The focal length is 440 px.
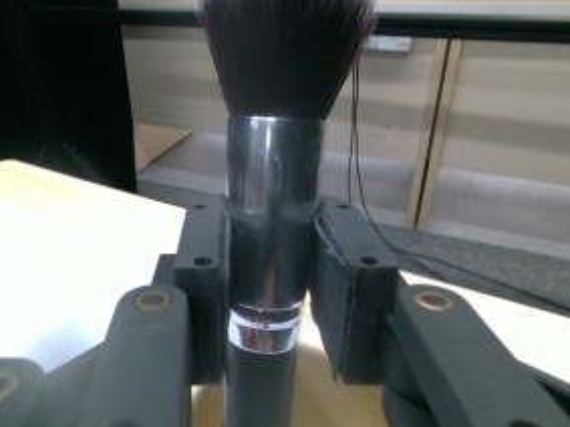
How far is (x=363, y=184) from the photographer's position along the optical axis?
154.8 cm

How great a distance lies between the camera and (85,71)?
4.134ft

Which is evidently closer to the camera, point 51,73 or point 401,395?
point 401,395

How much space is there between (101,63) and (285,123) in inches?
51.81

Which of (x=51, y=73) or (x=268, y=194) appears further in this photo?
(x=51, y=73)

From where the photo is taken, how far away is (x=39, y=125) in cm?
139.1

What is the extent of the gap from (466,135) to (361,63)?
0.36 metres

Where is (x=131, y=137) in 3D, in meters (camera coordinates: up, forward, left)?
(0.241, 1.344, 0.488)

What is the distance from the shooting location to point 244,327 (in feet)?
0.33

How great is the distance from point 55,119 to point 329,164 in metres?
0.95

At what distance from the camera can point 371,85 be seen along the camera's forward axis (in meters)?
1.32

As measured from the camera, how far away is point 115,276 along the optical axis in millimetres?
341

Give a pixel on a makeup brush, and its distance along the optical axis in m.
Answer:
(274, 166), 0.089 m

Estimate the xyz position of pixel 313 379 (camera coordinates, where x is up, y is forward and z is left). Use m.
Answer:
(-0.061, 0.164, -0.010)

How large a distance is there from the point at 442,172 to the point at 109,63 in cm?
112.7

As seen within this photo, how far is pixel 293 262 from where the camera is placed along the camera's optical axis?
0.315 feet

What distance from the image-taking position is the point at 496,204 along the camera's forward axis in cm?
155.7

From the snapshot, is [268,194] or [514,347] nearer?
[268,194]
